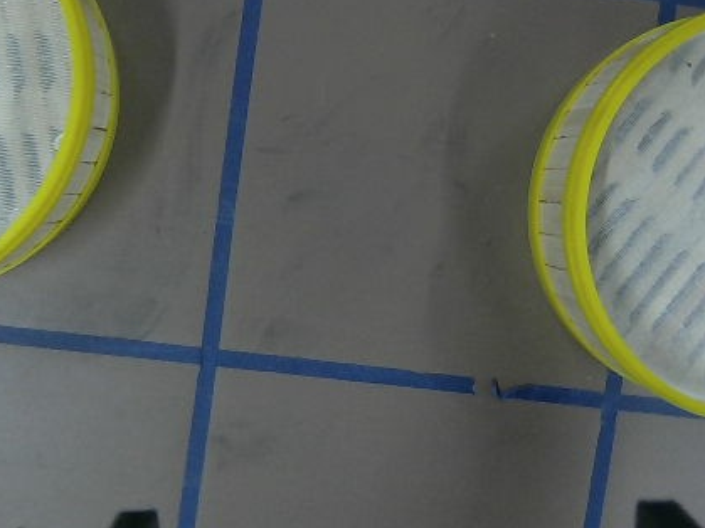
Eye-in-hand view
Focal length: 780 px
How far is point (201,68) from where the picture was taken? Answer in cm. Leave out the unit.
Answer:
42.5
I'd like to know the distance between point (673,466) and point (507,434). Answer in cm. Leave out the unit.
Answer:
10.6
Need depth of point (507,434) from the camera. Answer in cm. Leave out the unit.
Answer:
46.5
